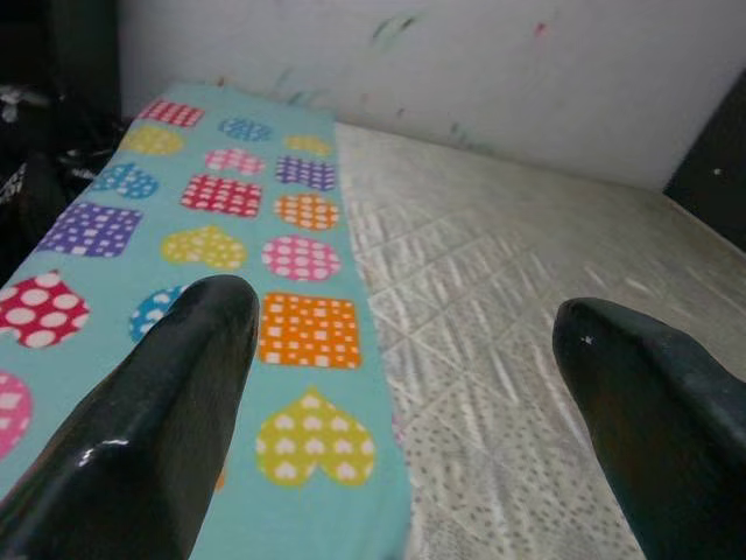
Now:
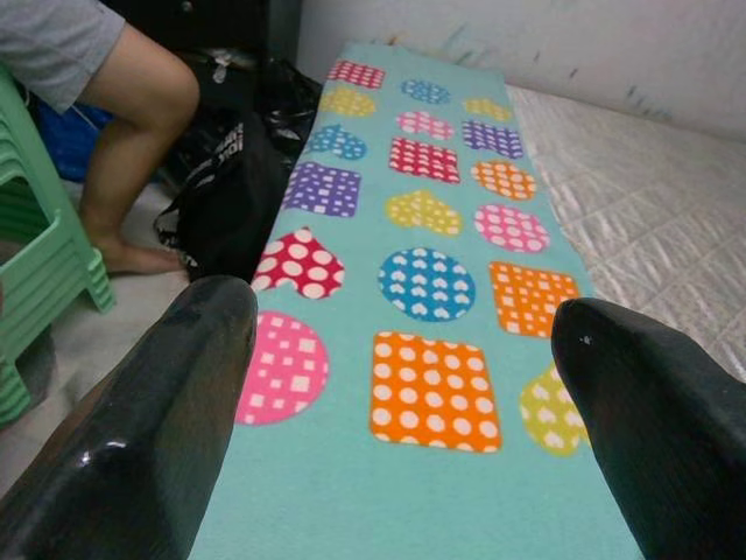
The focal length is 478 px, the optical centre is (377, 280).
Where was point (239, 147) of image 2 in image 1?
[17, 189]
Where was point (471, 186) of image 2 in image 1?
[268, 219]
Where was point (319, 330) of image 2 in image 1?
[32, 382]
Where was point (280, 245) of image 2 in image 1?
[12, 292]
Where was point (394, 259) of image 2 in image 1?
[155, 298]
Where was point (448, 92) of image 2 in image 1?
[270, 130]
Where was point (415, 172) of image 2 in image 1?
[208, 207]
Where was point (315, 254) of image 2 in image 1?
[57, 299]
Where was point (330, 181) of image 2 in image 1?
[103, 221]
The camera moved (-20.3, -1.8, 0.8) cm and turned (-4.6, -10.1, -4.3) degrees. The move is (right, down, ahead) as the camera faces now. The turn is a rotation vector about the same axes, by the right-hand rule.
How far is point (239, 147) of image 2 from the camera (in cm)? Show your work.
Match in image 1: (17, 189)
Lens distortion: small
Corrected for the turn = (17, 189) rotated by (4.6, 10.1, 4.3) degrees = (137, 139)
Disparity in x = 137 - 239 = -102 px
Pixels from centre = 137 - 377 = -240 px
Depth = (focal length * move right - pixels from centre * move ahead) / disparity = (478 * (-20.3) - (-240) * 0.8) / (-102) = (-9703.4 - (-192)) / (-102) = -9511.4 / (-102) = 93.2 cm
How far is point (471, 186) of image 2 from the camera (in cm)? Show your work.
Match in image 1: (268, 219)
Lens distortion: small
Corrected for the turn = (268, 219) rotated by (4.6, 10.1, 4.3) degrees = (359, 177)
Disparity in x = 359 - 471 = -112 px
Pixels from centre = 359 - 377 = -18 px
Depth = (focal length * move right - pixels from centre * move ahead) / disparity = (478 * (-20.3) - (-18) * 0.8) / (-112) = (-9703.4 - (-14.4)) / (-112) = -9689 / (-112) = 86.5 cm
